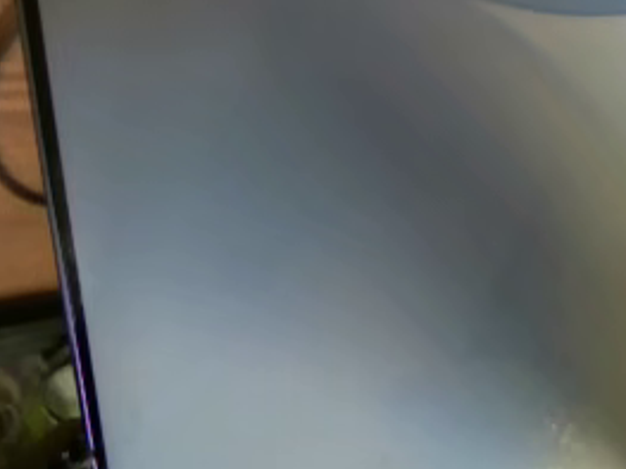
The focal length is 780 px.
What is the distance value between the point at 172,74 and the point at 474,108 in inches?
1.14

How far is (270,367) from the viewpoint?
8.5cm

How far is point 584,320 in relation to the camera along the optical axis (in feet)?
0.263

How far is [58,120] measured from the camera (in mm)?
77

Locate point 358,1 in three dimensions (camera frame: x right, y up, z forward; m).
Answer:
(0.004, 0.021, 0.070)

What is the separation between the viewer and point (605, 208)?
0.076m

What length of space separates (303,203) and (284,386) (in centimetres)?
2.2

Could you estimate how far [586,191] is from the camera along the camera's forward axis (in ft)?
0.247

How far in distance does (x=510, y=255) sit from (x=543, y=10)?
25 mm

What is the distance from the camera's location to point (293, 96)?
0.073 m

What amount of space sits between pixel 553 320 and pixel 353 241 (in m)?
0.023

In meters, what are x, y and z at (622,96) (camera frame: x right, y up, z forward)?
(0.030, 0.013, 0.072)

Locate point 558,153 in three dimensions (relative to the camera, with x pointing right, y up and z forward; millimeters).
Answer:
(24, 8, 74)

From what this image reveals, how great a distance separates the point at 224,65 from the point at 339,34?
0.011 metres

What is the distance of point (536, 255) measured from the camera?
0.078 m

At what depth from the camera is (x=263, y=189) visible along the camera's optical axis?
0.254ft

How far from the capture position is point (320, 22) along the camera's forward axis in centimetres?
7.1
